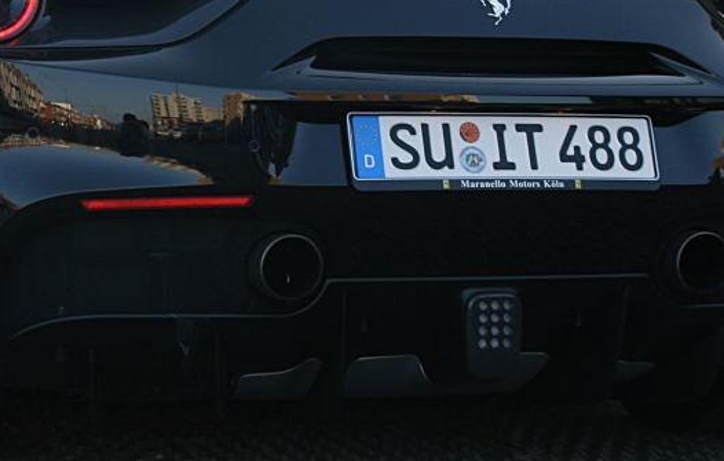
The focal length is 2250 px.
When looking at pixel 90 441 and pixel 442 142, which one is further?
pixel 90 441

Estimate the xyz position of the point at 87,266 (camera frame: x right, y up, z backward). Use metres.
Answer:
(-0.44, -0.06, -3.63)

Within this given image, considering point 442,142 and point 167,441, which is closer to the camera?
point 442,142

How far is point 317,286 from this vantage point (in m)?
3.66

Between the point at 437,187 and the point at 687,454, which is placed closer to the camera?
the point at 437,187

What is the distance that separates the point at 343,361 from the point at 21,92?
0.70 m

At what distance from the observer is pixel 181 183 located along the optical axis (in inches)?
142

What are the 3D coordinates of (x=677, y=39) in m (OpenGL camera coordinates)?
(0.55, 0.34, -3.93)

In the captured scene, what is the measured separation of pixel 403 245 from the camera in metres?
3.69

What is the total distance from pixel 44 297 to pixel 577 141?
93 cm

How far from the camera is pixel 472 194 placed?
370cm

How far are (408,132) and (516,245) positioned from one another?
0.27m

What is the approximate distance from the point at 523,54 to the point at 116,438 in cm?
132

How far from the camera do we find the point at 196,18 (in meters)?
3.67

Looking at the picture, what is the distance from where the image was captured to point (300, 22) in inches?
146

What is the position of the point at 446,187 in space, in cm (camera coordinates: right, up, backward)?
(14, 7, -369)

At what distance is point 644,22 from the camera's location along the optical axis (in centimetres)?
392

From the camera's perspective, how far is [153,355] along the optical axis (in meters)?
3.73

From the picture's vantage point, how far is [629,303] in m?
3.86

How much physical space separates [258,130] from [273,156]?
0.16ft

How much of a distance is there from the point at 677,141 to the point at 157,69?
91 centimetres
